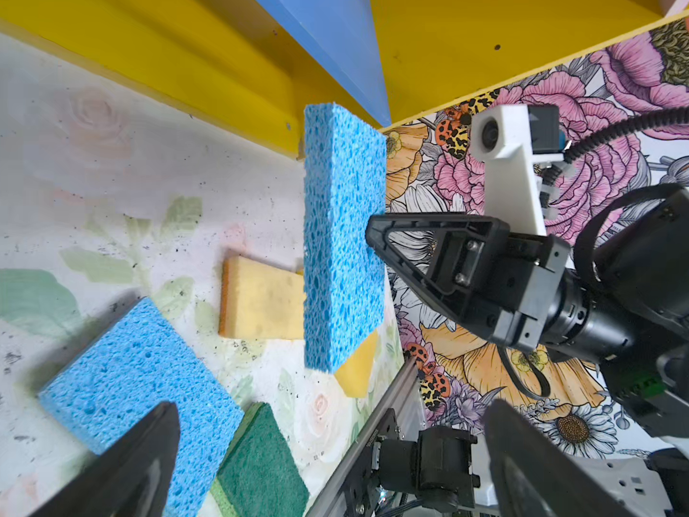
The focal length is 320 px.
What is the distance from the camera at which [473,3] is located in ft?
1.15

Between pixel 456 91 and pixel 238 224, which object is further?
pixel 456 91

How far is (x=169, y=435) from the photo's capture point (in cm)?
9.0

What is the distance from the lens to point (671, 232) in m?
0.19

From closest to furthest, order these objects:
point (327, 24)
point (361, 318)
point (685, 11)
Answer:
point (361, 318), point (327, 24), point (685, 11)

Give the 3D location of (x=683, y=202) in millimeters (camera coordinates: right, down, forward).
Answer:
(196, -31, 193)

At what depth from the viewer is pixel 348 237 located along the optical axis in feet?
0.55

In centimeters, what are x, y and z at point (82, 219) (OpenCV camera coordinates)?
(-17.3, -2.5, 20.5)

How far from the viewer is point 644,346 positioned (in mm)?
234

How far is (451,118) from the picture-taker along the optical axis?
723mm

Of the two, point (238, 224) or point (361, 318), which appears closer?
point (361, 318)

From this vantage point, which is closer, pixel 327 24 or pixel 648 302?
pixel 648 302

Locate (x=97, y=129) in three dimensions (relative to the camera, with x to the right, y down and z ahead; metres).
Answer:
(-0.177, -0.087, 0.219)

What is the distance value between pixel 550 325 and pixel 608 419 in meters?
0.64

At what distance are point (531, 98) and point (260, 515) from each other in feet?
2.55

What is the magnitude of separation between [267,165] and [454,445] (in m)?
0.43

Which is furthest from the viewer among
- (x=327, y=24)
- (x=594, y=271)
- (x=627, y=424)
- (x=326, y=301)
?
(x=627, y=424)

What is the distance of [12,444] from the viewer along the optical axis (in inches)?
6.54

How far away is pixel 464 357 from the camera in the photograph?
769 millimetres

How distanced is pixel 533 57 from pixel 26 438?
19.11 inches

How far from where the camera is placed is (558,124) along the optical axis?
0.21m

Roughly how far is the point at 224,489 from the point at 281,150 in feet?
1.09

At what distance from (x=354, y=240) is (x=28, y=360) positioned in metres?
0.19
